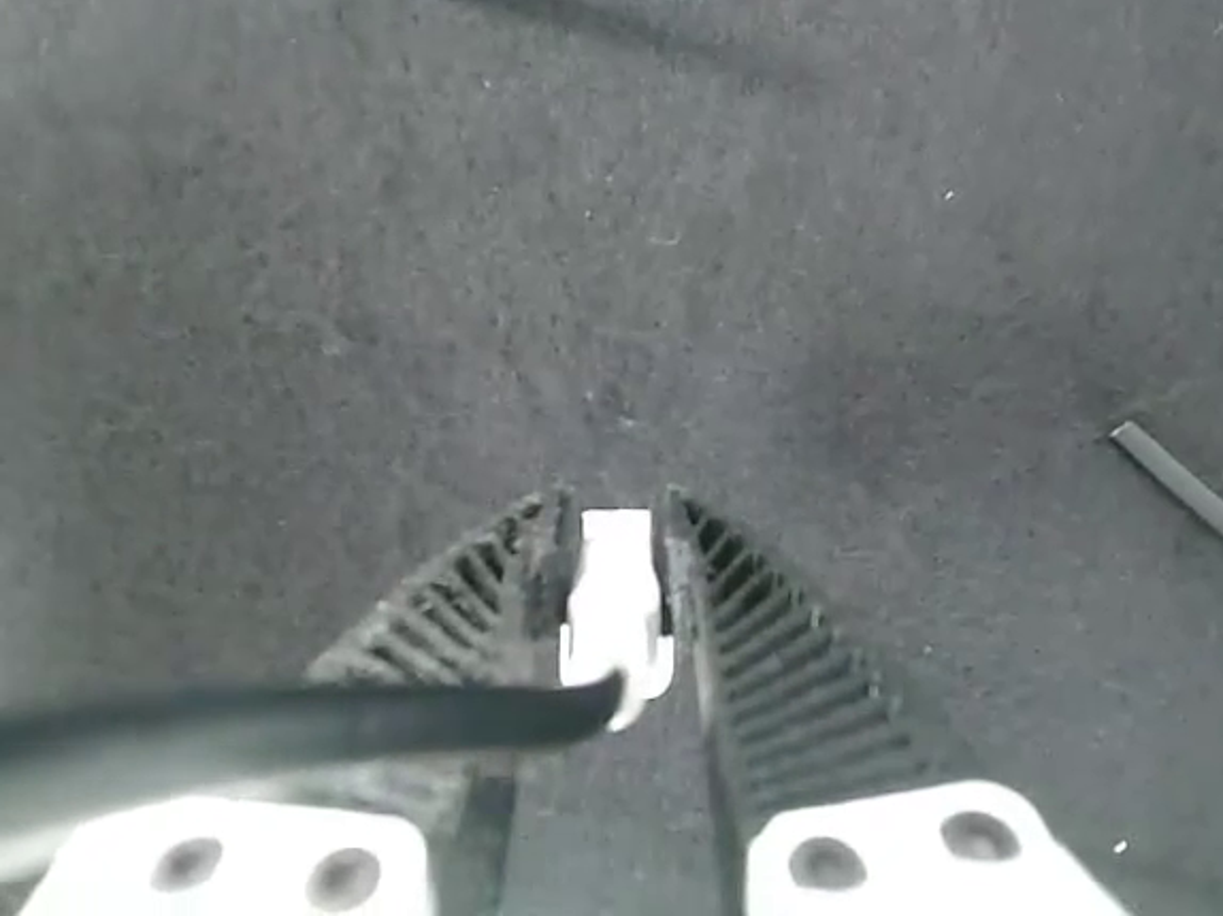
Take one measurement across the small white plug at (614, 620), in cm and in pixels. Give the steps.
Physical size ~ 1.2 cm
Endpoints: (565, 620), (665, 620)
Size in pixels = 665 - 565 = 100 px
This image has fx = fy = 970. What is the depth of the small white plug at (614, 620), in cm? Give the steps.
Distance from the camera = focal length * physical size / size in pixels = 970 * 1.2 / 100 = 11.6 cm
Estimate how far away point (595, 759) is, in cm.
19.1
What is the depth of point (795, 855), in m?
0.075
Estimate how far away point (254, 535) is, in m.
0.190
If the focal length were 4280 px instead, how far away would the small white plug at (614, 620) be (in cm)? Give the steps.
Distance from the camera = focal length * physical size / size in pixels = 4280 * 1.2 / 100 = 51.4 cm
